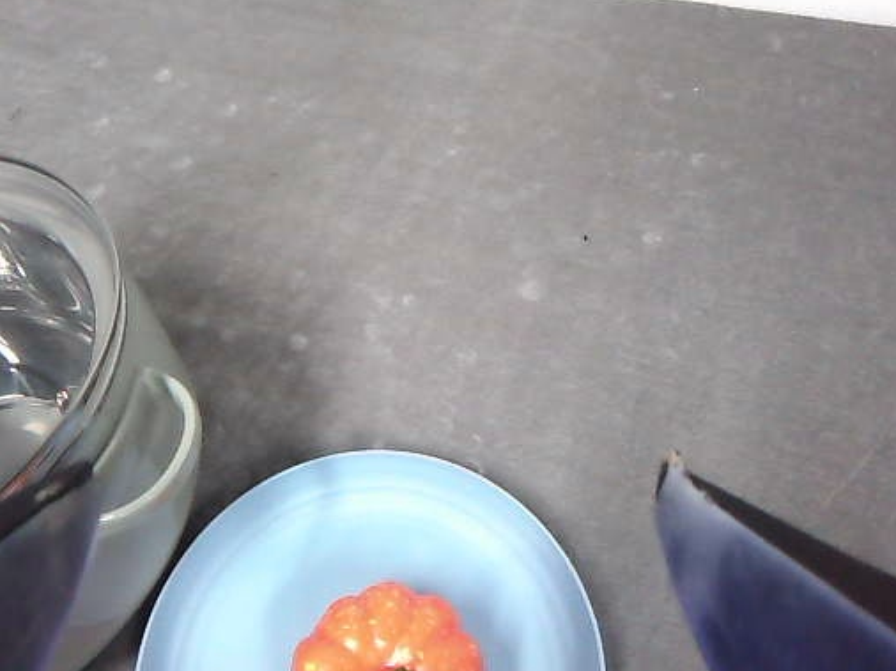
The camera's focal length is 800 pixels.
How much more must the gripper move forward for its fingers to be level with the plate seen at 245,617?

18.7 centimetres.

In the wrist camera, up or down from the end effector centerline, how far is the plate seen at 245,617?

Down: 19.1 centimetres.

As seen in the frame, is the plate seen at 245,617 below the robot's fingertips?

Yes.

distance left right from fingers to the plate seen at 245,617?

Left: 6.3 centimetres.

